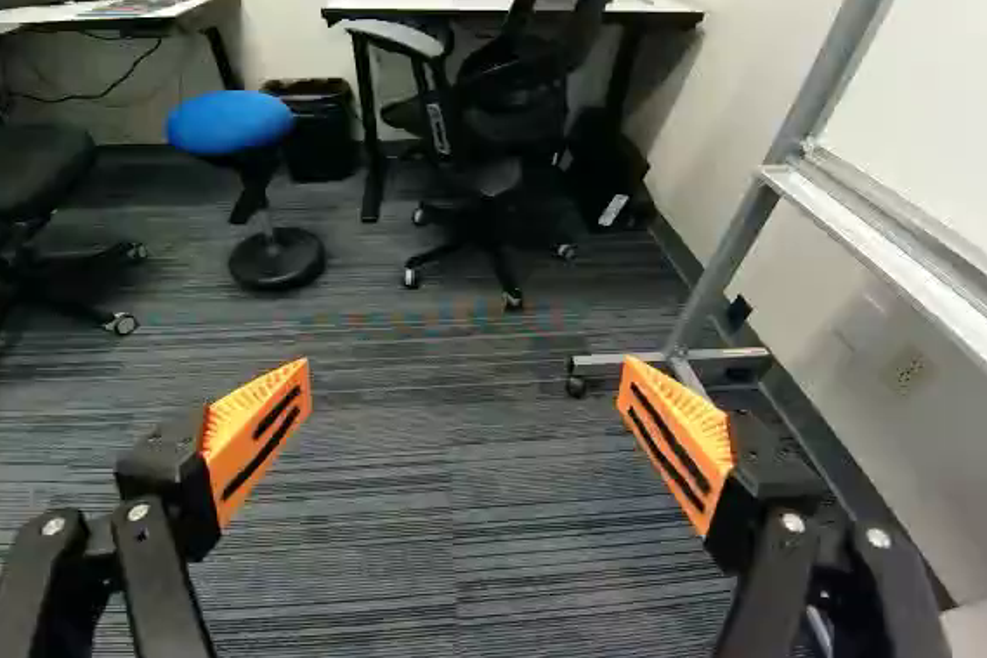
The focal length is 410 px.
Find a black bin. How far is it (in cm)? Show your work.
Pixel: (320, 132)
Endpoints: (307, 78), (318, 182)
Span in the image = √((318 - 307)² + (182 - 78)²) = 105 px
Real span ≈ 45.8 cm
Depth = focal length · real span / span in the image = 410 · 45.8 / 105 = 178.8 cm
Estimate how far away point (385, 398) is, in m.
1.113
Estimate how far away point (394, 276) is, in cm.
148.1
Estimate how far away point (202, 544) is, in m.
0.118
